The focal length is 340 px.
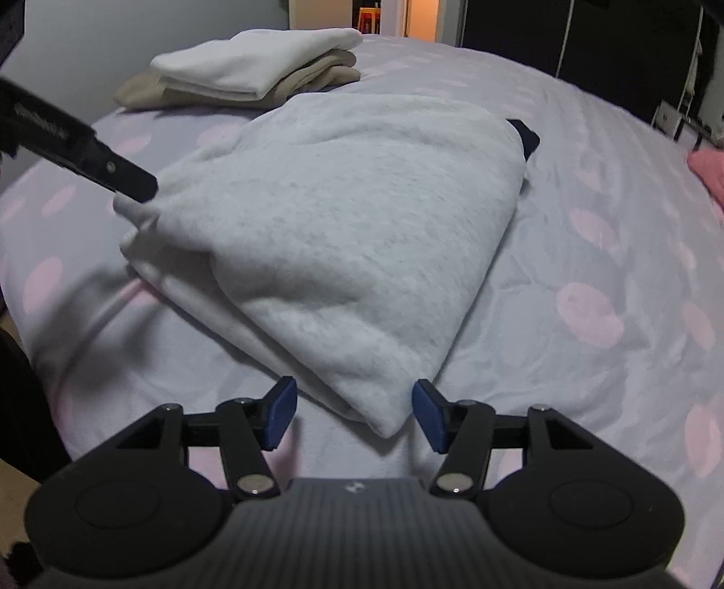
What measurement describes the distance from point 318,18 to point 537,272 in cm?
261.0

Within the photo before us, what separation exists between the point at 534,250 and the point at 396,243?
6.97 inches

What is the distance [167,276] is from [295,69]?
42.9 centimetres

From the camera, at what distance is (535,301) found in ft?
0.836

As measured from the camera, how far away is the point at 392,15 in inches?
103.99

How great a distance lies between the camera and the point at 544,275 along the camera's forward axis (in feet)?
0.897

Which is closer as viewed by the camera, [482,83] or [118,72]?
[482,83]

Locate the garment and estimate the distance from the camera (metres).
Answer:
(362, 226), 0.196 metres

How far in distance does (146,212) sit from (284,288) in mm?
135

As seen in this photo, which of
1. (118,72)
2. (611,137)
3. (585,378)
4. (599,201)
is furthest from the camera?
(118,72)

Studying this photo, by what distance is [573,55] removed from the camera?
1449 mm

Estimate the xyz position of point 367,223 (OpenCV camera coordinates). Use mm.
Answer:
(5, -49, 199)

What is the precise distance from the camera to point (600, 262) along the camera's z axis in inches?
11.63

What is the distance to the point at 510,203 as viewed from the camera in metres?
0.267

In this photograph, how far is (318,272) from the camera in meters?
0.182

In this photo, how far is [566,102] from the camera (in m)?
0.752

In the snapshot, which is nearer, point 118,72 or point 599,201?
point 599,201

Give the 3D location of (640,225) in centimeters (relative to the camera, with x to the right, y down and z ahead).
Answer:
(41.7, -11.7, 35.9)
